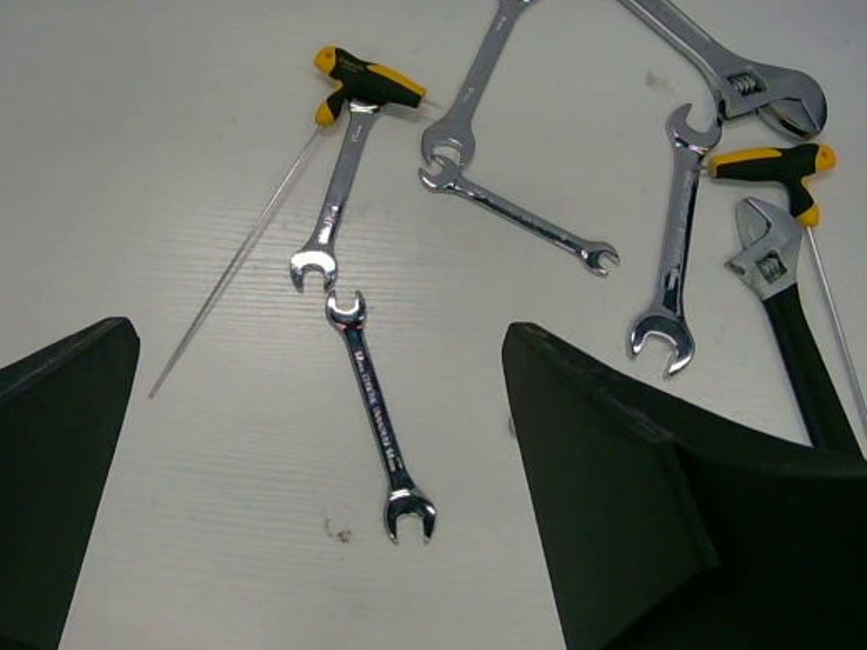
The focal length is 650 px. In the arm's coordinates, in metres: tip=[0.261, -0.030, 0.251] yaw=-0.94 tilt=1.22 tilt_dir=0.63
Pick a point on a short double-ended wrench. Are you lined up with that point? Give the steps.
Short double-ended wrench: pixel (380, 419)
Spot straight below the gripper: (332, 428)
Offset right in the picture ≈ 0.028 m
Offset up in the picture ≈ 0.006 m
Picture right, in the arm's axes = (cos(yaw), sin(yaw)) = (cos(-0.94), sin(-0.94)) = (0.590, -0.808)
Picture up, in the arm's axes = (-sin(yaw), cos(yaw)) = (0.808, 0.590)
Move = offset right × picture right + offset up × picture up = 0.028 × (0.590, -0.808) + 0.006 × (0.808, 0.590) = (0.021, -0.019) m
Goal = tip + move = (0.261, -0.030) + (0.021, -0.019) = (0.282, -0.049) m
Length of the move = √(0.021² + (-0.019)²) = 0.028 m
Lined up (within 0.02 m)? 0.028 ≥ 0.02, so no
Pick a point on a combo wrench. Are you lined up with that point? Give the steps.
Combo wrench: pixel (334, 200)
Spot straight below the gripper: (332, 428)
Offset right in the picture ≈ 0.001 m
Offset up in the picture ≈ 0.140 m
Picture right, in the arm's axes = (cos(yaw), sin(yaw)) = (cos(-0.94), sin(-0.94)) = (0.590, -0.808)
Picture up, in the arm's axes = (-sin(yaw), cos(yaw)) = (0.808, 0.590)
Move = offset right × picture right + offset up × picture up = 0.001 × (0.590, -0.808) + 0.140 × (0.808, 0.590) = (0.114, 0.082) m
Goal = tip + move = (0.261, -0.030) + (0.114, 0.082) = (0.375, 0.052) m
Length of the move = √(0.114² + 0.082²) = 0.140 m
Lined up (within 0.02 m)? 0.140 ≥ 0.02, so no
